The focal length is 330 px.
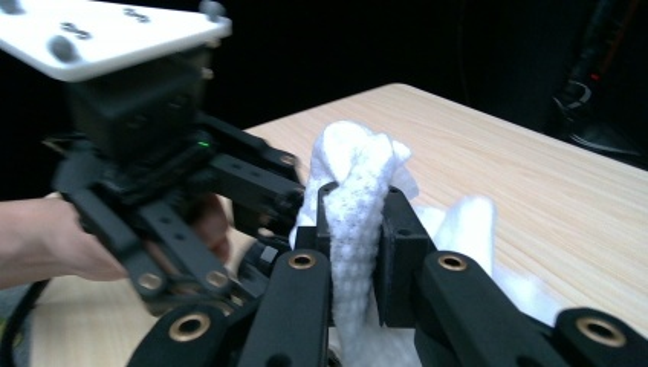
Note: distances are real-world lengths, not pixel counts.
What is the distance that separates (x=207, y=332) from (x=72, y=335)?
0.276 metres

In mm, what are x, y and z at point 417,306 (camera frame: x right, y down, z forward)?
(20, 27, 72)

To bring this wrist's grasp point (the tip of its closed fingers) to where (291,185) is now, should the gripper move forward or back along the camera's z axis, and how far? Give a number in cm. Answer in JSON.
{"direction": "forward", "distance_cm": 4.2}

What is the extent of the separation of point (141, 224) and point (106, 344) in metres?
0.171

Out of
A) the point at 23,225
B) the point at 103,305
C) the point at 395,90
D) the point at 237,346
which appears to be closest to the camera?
the point at 237,346

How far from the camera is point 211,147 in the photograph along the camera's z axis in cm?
16.0

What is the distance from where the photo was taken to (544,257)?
290 mm

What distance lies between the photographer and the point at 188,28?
0.119 meters

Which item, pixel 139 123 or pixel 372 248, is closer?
pixel 372 248

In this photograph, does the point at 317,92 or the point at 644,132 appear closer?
the point at 317,92

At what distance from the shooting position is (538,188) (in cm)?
36.8

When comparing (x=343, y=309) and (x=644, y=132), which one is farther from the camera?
(x=644, y=132)

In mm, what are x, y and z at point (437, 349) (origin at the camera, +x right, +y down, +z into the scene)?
(22, 32, 64)

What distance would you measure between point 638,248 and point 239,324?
378 mm

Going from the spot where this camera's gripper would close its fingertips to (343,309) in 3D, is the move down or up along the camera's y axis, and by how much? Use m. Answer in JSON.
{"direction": "down", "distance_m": 0.024}

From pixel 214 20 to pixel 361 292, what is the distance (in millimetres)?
110

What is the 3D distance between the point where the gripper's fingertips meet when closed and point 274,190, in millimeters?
50

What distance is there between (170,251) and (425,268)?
0.323 ft

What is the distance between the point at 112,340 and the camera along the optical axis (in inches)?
9.63

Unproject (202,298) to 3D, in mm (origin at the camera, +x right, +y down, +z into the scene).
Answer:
(-44, 42, 120)

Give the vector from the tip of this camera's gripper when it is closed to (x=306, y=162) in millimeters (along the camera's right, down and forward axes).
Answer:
(-31, -33, 318)

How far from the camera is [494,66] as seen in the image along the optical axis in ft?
4.655

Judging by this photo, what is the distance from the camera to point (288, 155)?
0.557 feet

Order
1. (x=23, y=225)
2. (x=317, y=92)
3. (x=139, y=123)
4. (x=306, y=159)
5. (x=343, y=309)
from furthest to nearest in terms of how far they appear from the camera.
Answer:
(x=317, y=92)
(x=306, y=159)
(x=23, y=225)
(x=139, y=123)
(x=343, y=309)

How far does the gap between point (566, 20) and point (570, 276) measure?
4.493ft

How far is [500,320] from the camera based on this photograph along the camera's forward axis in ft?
0.171

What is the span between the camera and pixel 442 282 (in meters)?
0.061
